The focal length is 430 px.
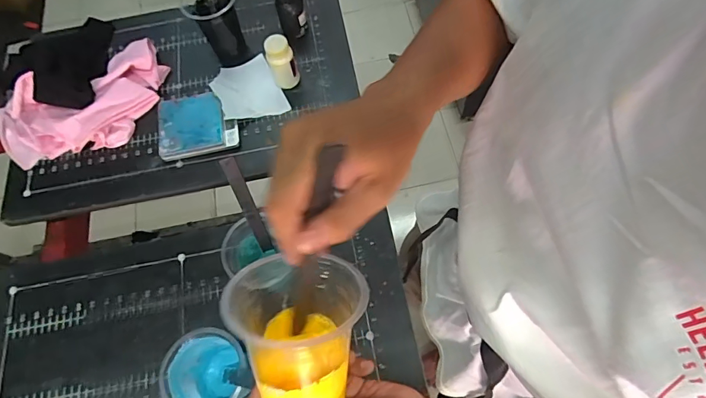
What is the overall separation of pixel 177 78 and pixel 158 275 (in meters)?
0.345

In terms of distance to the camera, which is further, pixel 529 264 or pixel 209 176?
pixel 209 176

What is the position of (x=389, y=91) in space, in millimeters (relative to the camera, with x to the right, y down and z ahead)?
(26, -76, 306)

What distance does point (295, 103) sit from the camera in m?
0.719

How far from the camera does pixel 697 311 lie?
207mm

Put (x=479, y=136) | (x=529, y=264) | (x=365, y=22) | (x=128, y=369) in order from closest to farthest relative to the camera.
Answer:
(x=529, y=264)
(x=479, y=136)
(x=128, y=369)
(x=365, y=22)

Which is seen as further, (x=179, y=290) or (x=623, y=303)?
(x=179, y=290)

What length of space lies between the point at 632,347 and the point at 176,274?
1.836ft

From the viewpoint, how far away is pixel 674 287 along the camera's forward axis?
8.44 inches

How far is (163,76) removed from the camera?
29.73 inches

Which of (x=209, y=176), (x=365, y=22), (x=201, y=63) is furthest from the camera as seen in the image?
(x=365, y=22)

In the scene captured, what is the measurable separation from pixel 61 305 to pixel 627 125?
27.71 inches

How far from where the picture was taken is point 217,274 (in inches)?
24.26

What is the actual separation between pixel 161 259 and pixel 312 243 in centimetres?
45.7

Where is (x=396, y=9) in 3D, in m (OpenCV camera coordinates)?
(0.177, -0.781, 1.782)

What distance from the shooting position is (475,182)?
396mm

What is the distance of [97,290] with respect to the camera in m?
0.619

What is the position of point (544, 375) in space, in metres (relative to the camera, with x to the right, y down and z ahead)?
(0.152, 0.140, 0.344)

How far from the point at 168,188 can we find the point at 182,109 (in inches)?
5.22

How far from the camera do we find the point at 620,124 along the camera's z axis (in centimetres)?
24.0

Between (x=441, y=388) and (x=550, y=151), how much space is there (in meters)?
0.381

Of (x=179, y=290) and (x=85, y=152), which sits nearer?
(x=179, y=290)

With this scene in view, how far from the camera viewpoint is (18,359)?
56.5 centimetres
